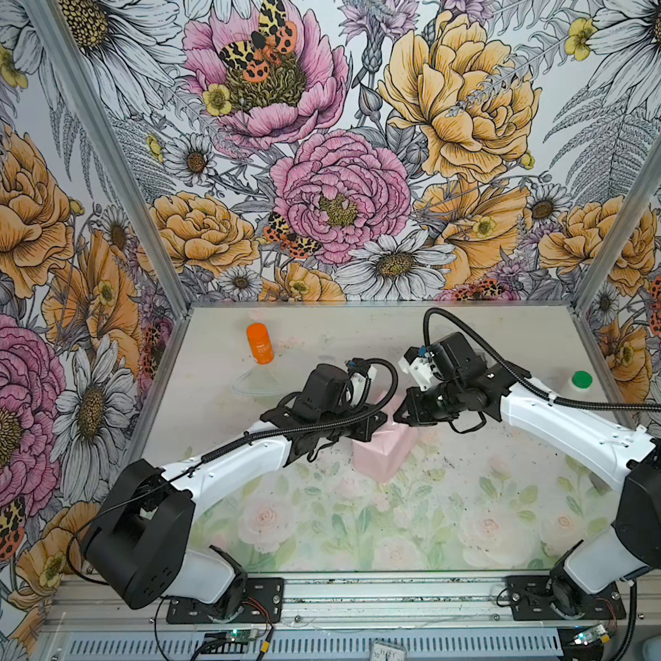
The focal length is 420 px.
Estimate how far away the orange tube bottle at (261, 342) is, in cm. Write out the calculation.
Actual size ≈ 11.6 cm
Opposite edges: (254, 322), (268, 363)
Size in pixels = √((268 − 254)² + (363 − 322)²) = 43 px
Depth = focal length × actual size / size in pixels = 420 × 11.6 / 43 = 113.3 cm
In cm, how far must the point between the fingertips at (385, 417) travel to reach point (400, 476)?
15.5
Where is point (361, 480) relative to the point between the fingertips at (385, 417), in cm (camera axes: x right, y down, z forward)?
-5.0, 14.4, 5.3
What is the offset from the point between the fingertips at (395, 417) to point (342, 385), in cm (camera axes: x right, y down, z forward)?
-9.7, -7.8, -14.1
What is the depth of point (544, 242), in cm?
112.8
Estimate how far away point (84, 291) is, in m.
0.850
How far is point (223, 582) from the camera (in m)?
0.627
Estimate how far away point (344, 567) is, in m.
0.793
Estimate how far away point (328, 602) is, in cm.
76.5
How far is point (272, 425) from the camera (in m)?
0.615
